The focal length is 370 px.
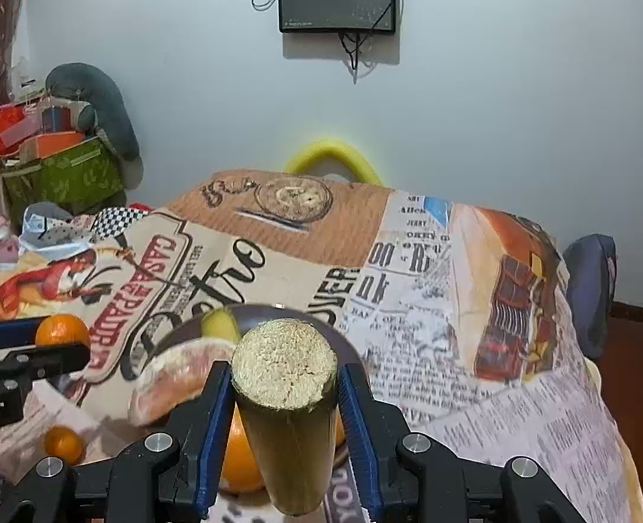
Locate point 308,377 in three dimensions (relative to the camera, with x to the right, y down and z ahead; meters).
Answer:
(-0.004, 0.034, 0.106)

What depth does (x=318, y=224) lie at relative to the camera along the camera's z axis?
1.877 ft

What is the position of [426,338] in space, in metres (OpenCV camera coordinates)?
(0.110, 0.078, 0.367)

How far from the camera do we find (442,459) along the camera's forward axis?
0.231 feet

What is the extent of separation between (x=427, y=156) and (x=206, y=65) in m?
0.903

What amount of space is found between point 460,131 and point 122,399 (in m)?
1.264

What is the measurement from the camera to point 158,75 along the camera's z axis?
129.1 centimetres

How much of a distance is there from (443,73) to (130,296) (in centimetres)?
117.1

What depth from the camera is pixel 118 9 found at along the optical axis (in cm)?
114.7

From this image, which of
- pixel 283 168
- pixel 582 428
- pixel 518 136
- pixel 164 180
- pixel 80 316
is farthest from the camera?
pixel 164 180

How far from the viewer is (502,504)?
2.31 inches

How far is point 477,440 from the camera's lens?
26.0 cm

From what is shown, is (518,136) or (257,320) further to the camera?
(518,136)

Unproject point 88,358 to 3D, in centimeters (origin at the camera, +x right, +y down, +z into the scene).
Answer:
(-13.5, 5.6, 17.8)

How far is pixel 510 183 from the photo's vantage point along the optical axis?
3.987ft

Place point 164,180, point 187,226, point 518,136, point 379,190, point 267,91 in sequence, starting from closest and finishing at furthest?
point 187,226 → point 379,190 → point 518,136 → point 267,91 → point 164,180

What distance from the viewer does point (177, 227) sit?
0.520 meters

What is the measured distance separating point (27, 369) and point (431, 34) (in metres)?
1.323

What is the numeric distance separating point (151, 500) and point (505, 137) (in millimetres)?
1378

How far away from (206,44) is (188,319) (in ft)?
4.149

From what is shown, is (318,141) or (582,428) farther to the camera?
(318,141)

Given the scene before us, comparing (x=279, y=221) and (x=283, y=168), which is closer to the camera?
(x=279, y=221)

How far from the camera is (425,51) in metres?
1.067
